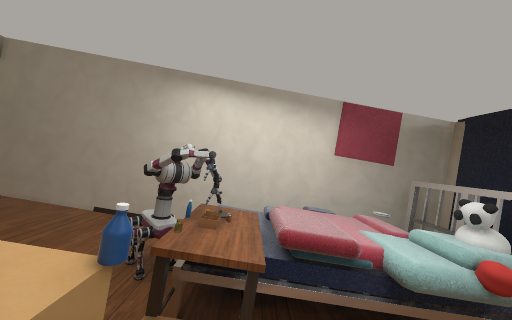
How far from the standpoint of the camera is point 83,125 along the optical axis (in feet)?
11.082

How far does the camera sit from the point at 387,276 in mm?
1618

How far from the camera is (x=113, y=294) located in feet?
5.438

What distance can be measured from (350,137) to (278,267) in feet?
9.034

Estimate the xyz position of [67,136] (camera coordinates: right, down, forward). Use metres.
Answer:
(-3.277, -0.409, 3.368)

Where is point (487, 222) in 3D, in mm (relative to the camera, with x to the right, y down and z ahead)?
(2010, 543, 1682)

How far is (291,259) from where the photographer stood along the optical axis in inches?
63.66

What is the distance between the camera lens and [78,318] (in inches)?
20.24

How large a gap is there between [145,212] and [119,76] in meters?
2.660

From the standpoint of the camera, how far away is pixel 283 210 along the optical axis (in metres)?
2.215

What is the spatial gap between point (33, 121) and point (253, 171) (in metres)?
3.906

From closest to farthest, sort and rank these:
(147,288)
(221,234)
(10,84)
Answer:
(221,234) → (147,288) → (10,84)

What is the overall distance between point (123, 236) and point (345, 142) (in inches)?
140.38

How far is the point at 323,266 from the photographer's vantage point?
159.4 centimetres

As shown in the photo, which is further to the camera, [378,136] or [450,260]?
[378,136]

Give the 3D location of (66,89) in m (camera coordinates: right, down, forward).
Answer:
(-3.300, -1.228, 3.374)

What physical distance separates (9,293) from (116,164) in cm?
351.5

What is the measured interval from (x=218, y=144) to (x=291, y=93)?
5.251ft

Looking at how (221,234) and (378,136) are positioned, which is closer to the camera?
(221,234)

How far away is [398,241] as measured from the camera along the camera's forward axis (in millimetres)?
1926

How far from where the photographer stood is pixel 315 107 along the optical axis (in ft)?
11.493

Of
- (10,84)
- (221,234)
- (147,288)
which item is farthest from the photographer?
(10,84)

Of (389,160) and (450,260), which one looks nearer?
(450,260)
